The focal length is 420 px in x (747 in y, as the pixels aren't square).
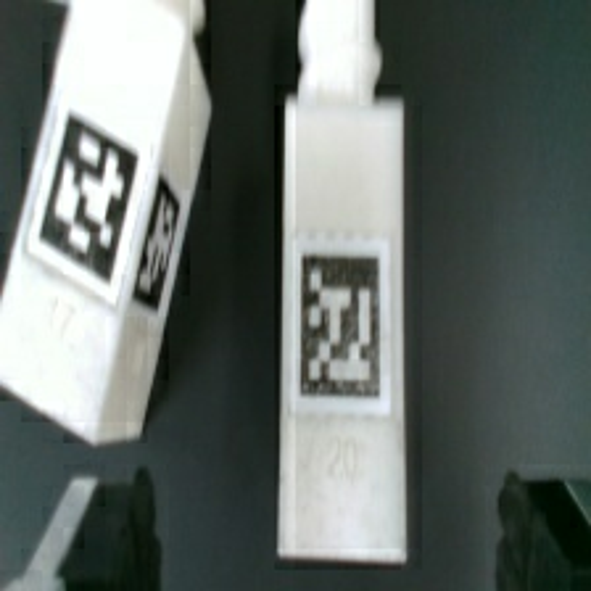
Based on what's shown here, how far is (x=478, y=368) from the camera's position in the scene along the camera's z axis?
12.9 cm

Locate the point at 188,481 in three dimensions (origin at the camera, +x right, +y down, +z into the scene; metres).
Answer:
(-0.034, 0.032, 0.126)

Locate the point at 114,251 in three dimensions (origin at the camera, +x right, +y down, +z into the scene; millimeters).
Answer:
(-44, -5, 99)

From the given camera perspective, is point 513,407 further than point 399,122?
Yes

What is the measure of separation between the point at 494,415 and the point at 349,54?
77 millimetres

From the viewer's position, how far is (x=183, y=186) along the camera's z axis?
121 millimetres

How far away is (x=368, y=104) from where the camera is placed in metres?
0.100

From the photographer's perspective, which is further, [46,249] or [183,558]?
[183,558]

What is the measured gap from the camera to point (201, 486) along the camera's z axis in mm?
126

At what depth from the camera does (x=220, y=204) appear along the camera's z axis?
131mm

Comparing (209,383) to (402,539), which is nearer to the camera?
(402,539)

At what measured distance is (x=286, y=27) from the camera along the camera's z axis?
0.134 meters

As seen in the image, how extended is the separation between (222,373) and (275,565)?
0.036 m

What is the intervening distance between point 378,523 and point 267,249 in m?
0.059

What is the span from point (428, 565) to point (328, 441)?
0.169 ft

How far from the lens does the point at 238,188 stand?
13.1cm

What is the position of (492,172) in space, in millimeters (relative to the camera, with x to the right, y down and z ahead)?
(61, -21, 132)

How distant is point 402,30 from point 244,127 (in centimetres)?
5.4

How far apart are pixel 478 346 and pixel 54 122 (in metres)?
0.122

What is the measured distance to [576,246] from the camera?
0.132 m

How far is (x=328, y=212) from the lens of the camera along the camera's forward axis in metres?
0.099
